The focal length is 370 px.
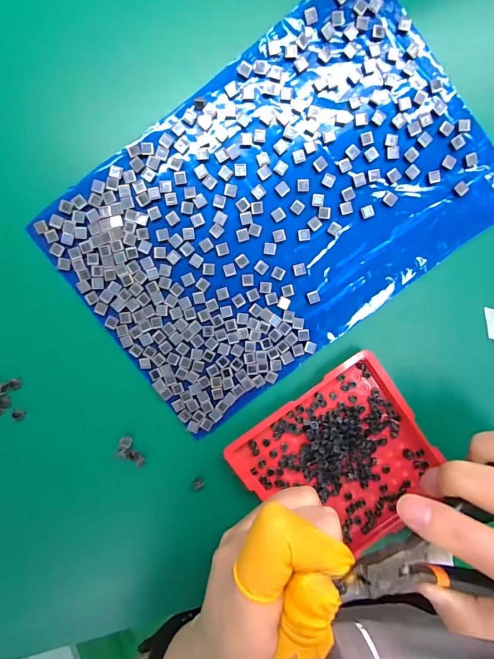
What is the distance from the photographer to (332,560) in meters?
0.14

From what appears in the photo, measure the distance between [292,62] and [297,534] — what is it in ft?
0.72

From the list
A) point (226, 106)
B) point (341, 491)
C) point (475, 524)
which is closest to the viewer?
point (475, 524)

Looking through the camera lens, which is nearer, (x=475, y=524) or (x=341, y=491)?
(x=475, y=524)

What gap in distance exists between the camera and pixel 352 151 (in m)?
0.20

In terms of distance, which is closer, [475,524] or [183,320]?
[475,524]

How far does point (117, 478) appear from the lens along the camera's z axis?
30.8 centimetres

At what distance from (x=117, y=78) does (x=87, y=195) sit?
27.0cm

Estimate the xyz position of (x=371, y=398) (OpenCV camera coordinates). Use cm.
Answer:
(7.2, 4.0, 21.4)

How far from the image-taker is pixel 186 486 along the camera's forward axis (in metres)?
0.30

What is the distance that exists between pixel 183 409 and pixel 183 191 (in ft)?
0.39

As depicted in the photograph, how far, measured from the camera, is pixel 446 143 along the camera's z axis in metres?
0.20

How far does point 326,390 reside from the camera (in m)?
0.21

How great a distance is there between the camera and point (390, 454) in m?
0.22

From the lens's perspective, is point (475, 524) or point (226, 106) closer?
point (475, 524)

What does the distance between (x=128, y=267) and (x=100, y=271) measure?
0.58 inches

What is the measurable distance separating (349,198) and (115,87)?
323mm

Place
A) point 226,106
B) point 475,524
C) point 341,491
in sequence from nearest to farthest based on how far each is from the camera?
point 475,524 < point 226,106 < point 341,491

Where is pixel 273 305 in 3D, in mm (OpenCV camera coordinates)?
(15, -13, 206)

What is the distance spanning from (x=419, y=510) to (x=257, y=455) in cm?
9.2

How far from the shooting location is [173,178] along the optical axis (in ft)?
0.65

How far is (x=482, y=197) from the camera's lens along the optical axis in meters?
0.21

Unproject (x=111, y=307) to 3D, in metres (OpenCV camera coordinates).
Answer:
(-0.074, -0.012, 0.202)
